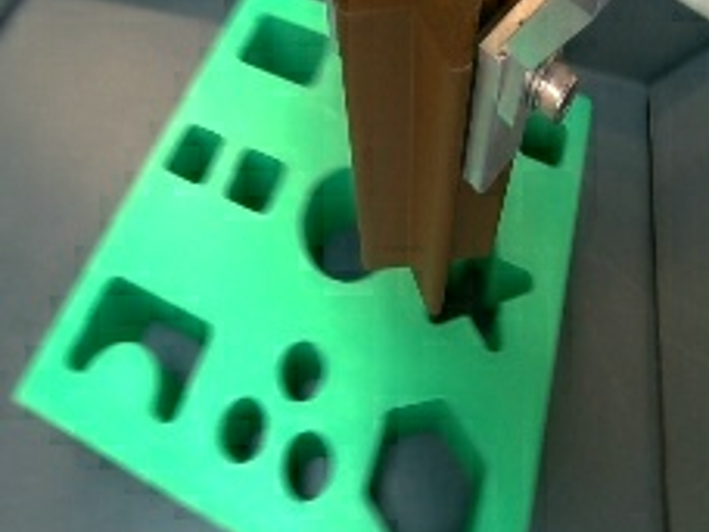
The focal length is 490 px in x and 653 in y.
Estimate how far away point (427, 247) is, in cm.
16.1
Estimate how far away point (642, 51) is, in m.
0.343
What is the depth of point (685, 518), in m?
0.235
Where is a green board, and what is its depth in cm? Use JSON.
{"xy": [225, 343], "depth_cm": 22.8}
